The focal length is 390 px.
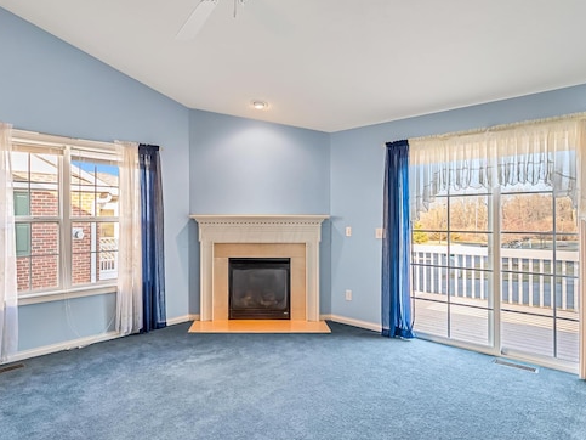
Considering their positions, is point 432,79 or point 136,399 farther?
point 432,79

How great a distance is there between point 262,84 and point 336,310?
9.90 ft

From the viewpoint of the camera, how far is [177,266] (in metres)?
4.98

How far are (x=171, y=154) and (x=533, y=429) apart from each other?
4.41m

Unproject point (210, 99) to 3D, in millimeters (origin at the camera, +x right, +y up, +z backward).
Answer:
(-997, 1439, -4695)

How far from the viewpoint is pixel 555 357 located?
3861 millimetres

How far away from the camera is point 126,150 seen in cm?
436

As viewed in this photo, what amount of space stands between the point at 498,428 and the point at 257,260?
127 inches

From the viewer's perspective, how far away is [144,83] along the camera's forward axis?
4.60 meters

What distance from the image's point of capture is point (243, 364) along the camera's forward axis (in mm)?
3603

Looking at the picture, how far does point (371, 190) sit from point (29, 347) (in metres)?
4.13

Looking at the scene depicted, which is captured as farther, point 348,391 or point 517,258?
point 517,258

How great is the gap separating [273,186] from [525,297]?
9.97ft

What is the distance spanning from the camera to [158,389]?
298 cm

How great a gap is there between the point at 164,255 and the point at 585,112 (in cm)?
439

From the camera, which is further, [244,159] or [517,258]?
[244,159]

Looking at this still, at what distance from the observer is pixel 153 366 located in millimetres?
3471

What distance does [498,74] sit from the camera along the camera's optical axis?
3.52 meters

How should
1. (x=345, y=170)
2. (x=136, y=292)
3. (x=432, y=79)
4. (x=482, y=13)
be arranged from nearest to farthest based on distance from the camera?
(x=482, y=13)
(x=432, y=79)
(x=136, y=292)
(x=345, y=170)

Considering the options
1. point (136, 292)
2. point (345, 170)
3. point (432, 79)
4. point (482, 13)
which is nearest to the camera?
point (482, 13)

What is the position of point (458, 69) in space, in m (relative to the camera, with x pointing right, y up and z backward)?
(1.36, 1.25, -3.50)

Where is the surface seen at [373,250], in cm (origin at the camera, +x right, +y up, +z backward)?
(97, -39, -498)

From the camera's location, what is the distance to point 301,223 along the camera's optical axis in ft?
16.9
